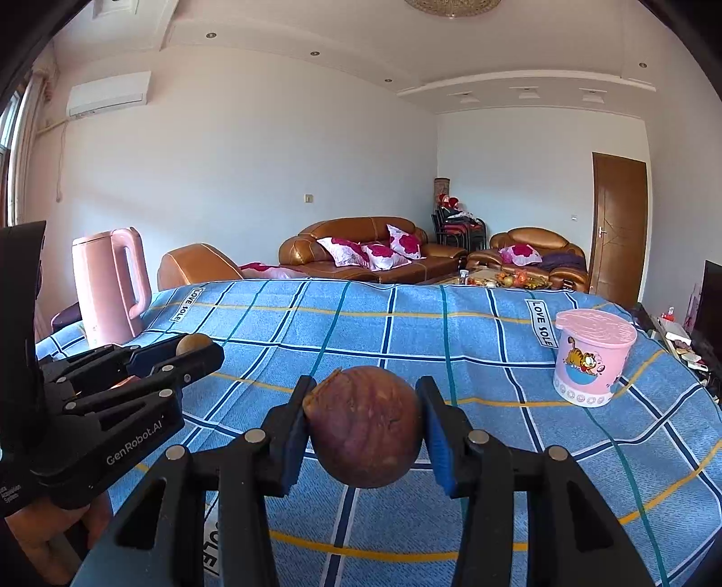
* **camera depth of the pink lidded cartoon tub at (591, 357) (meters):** 0.20
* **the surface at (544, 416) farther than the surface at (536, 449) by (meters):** 0.04
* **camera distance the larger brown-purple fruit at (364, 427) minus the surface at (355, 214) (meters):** -3.10
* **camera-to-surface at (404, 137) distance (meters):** 3.46
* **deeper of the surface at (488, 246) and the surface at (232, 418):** surface at (488, 246)
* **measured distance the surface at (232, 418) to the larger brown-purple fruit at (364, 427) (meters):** 0.21
